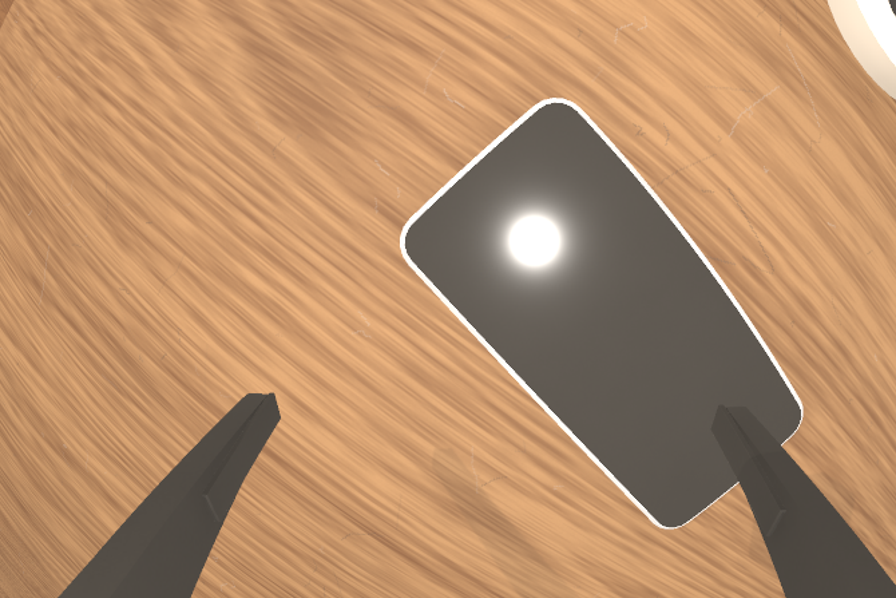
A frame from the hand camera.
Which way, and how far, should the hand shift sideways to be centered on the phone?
Right 32 mm
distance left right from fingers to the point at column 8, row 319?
Left 286 mm
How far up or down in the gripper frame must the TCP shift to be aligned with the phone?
Up 5 mm
